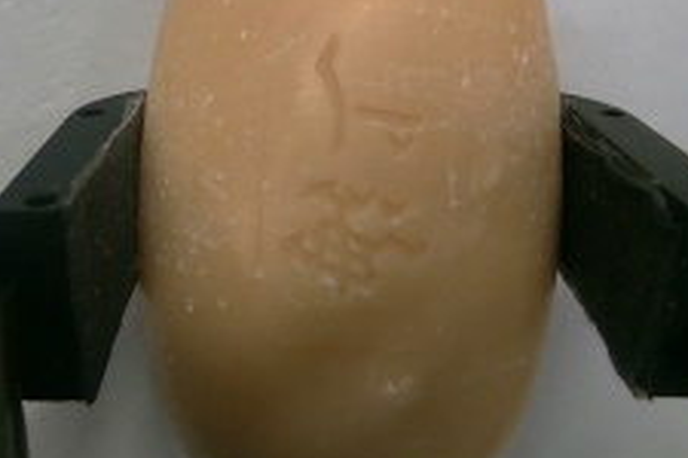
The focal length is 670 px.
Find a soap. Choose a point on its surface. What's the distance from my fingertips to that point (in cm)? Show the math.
Where the fingertips would meet: pixel (332, 127), depth ≈ 10.8 cm
Soap: pixel (350, 148), depth ≈ 7.5 cm
Ahead = object depth - fingertip depth = 7.5 - 10.8 = -3.3 cm
Right of the fingertips ≈ 0.1 cm
Down from the fingertips ≈ 0.4 cm
Straight-line distance = sqrt(ahead^2 + right^2 + down^2) = sqrt((-3.3)^2 + 0.1^2 + 0.4^2) = 3.3 cm
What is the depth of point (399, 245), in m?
0.075
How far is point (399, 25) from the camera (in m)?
0.077
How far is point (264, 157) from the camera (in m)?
0.075
